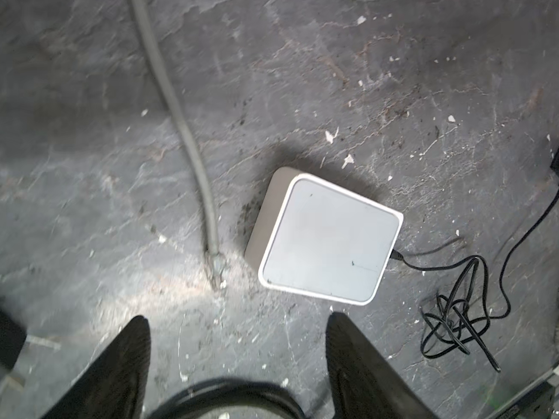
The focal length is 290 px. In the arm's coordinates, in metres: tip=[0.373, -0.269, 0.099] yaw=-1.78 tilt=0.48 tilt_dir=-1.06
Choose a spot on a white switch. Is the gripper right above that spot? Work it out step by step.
White switch: pixel (324, 236)
Where the gripper would land: (182, 237)
Error right in the image ≈ 0.088 m
Error up in the image ≈ -0.004 m
Image right, in the arm's axes = (cos(yaw), sin(yaw)) = (cos(-1.78), sin(-1.78)) = (-0.208, -0.978)
Image up, in the arm's axes = (-sin(yaw), cos(yaw)) = (0.978, -0.208)
Move = error right · image right + error up · image up = 0.088 · (-0.208, -0.978) + (-0.004) · (0.978, -0.208) = (-0.022, -0.085) m
New position = tip + move = (0.373, -0.269) + (-0.022, -0.085) = (0.351, -0.354) m
Distance to move = √((-0.022)² + (-0.085)²) = 0.088 m
Lined up (within 0.02 m)? 0.088 ≥ 0.02, so no
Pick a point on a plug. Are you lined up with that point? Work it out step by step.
Plug: pixel (216, 270)
Where the gripper would land: (182, 237)
Error right in the image ≈ 0.022 m
Error up in the image ≈ -0.024 m
Image right, in the arm's axes = (cos(yaw), sin(yaw)) = (cos(-1.78), sin(-1.78)) = (-0.208, -0.978)
Image up, in the arm's axes = (-sin(yaw), cos(yaw)) = (0.978, -0.208)
Move = error right · image right + error up · image up = 0.022 · (-0.208, -0.978) + (-0.024) · (0.978, -0.208) = (-0.028, -0.017) m
New position = tip + move = (0.373, -0.269) + (-0.028, -0.017) = (0.345, -0.286) m
Distance to move = √((-0.028)² + (-0.017)²) = 0.033 m
Lined up (within 0.02 m)? 0.033 ≥ 0.02, so no
